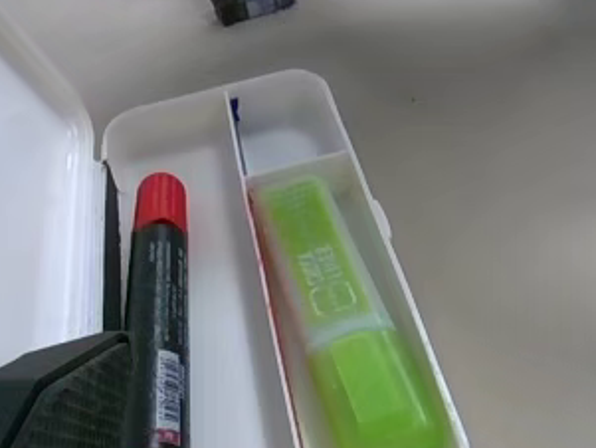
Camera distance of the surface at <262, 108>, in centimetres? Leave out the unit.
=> 31.2
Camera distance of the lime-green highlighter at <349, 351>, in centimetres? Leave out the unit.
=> 19.7
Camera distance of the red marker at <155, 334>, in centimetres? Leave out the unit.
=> 21.0
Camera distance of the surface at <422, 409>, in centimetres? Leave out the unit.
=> 18.3
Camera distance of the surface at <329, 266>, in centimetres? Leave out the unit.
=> 22.3
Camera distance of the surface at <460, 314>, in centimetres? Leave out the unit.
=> 22.1
